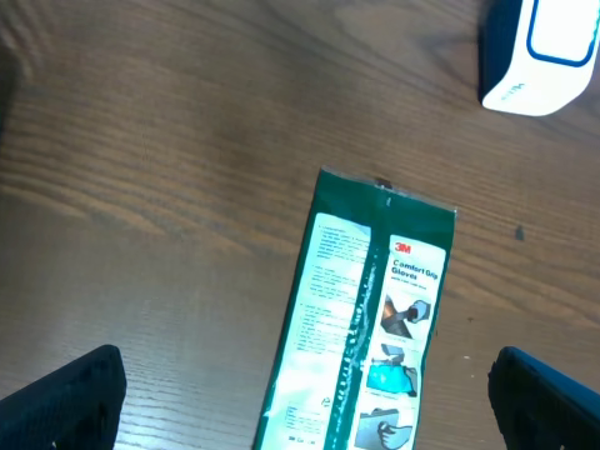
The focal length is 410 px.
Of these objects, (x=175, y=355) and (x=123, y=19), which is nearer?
(x=175, y=355)

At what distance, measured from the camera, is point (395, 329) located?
355 mm

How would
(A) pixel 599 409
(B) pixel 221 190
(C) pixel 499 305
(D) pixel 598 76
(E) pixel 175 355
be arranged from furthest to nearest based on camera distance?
1. (D) pixel 598 76
2. (C) pixel 499 305
3. (B) pixel 221 190
4. (E) pixel 175 355
5. (A) pixel 599 409

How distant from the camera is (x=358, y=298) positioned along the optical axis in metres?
0.355

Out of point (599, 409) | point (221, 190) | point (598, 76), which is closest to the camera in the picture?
point (599, 409)

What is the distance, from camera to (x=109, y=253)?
1.075 feet

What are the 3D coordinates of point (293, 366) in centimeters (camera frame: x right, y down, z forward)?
(-0.6, 11.8, 33.7)

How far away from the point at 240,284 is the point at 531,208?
311 millimetres

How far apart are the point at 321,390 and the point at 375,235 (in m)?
0.141

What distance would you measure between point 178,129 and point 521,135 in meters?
0.354

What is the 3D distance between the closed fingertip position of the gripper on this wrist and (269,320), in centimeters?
25.8

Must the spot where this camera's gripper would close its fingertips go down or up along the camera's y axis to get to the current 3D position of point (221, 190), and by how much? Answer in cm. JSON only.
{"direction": "up", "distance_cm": 6.4}

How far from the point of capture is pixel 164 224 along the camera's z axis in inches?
13.40

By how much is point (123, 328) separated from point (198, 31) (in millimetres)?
267

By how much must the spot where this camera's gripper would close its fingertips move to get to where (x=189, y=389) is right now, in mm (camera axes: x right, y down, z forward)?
(-89, 99, 231)

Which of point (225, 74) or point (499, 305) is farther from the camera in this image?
point (499, 305)

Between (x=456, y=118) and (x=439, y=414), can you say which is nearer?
(x=439, y=414)

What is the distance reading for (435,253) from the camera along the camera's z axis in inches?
14.98

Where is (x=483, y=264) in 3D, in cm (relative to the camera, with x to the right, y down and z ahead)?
(18.2, 3.9, 40.0)

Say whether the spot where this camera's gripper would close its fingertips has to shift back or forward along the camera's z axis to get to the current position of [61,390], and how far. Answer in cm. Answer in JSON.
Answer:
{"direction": "back", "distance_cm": 2.3}

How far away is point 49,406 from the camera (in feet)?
0.227

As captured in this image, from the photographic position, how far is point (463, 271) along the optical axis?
39.4 centimetres

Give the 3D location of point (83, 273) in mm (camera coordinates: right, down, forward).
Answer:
(-172, 38, 322)

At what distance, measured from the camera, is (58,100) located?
0.336m

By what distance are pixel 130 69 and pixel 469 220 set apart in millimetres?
346

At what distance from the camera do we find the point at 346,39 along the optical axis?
402 millimetres

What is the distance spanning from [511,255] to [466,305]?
7.4 cm
